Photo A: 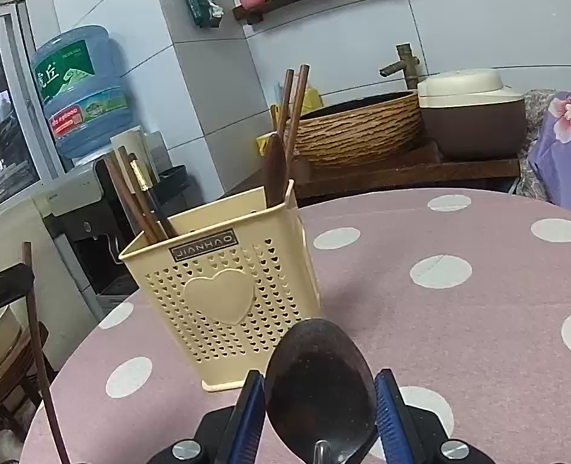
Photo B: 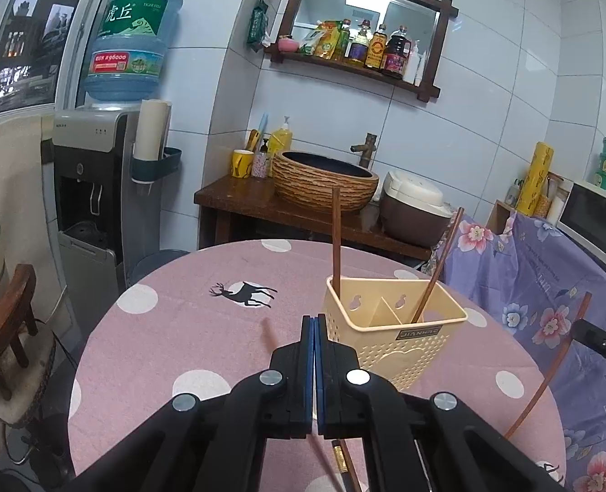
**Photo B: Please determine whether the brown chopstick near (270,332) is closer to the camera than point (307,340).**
No

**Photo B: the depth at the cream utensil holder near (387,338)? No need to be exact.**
0.22m

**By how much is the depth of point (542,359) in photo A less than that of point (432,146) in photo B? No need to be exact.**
0.90m

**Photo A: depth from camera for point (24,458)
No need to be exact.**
0.30m

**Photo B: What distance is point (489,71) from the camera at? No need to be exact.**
0.91m

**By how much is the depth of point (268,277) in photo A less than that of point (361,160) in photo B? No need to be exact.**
0.84m

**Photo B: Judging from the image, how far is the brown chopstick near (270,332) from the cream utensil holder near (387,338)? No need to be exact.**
0.21m

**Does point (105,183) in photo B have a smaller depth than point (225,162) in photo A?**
Yes

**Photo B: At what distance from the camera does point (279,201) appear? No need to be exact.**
0.92m

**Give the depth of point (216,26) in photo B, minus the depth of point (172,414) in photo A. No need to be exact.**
0.35m

